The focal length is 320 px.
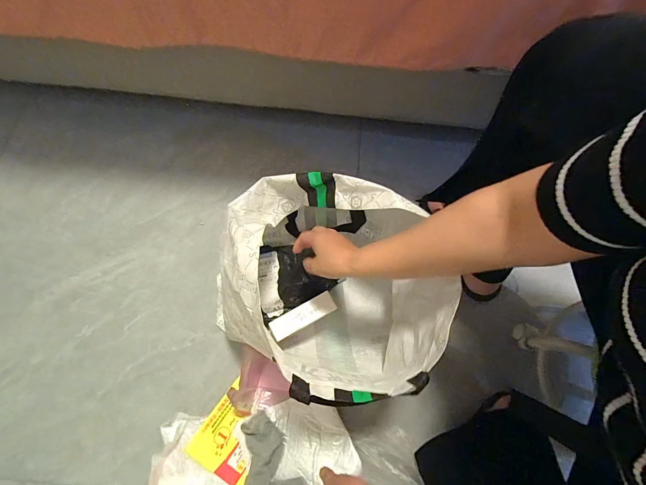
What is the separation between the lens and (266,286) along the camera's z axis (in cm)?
61.1

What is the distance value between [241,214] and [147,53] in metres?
0.309

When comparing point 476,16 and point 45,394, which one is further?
point 45,394

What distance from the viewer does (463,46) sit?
45.9 cm

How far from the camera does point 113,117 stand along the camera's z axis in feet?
2.461

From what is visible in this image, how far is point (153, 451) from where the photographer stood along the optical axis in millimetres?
557

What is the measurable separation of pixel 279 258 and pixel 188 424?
33.8 cm

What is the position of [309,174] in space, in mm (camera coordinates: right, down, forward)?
(-22, -112, 531)

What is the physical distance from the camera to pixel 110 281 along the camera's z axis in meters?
0.657

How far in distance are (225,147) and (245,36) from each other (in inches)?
11.57

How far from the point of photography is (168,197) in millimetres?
711

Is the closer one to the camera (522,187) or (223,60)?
(522,187)

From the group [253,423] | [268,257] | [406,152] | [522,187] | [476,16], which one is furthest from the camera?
[406,152]

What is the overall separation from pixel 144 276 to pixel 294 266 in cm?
31.2

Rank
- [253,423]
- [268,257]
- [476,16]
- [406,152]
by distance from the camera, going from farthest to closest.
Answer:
1. [406,152]
2. [268,257]
3. [253,423]
4. [476,16]

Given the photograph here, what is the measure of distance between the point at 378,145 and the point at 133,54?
507 millimetres

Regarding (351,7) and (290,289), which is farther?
(290,289)

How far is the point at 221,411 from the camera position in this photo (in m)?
0.566

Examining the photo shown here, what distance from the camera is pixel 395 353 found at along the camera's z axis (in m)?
0.505

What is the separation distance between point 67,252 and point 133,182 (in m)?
0.199

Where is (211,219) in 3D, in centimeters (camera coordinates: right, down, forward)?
(-24.4, -5.1, 70.0)

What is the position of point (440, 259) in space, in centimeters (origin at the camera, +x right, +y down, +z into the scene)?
(13.3, 1.9, 36.4)

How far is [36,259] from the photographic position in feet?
2.190
